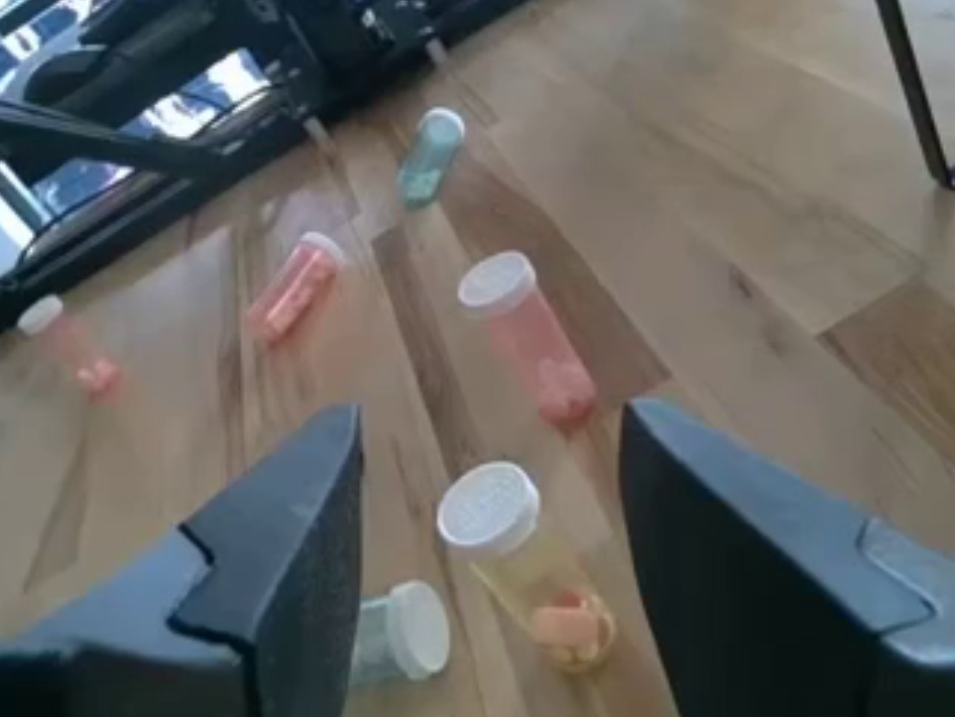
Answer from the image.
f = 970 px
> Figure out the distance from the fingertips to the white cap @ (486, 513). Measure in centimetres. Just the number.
14.6
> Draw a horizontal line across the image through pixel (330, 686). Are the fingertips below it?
no
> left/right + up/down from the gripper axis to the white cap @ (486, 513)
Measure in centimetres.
right 0.7, down 8.9
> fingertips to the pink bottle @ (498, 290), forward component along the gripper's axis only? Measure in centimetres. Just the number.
20.8
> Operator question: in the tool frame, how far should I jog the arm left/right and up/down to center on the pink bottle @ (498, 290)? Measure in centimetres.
right 1.7, down 6.3
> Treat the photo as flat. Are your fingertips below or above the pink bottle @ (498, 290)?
below
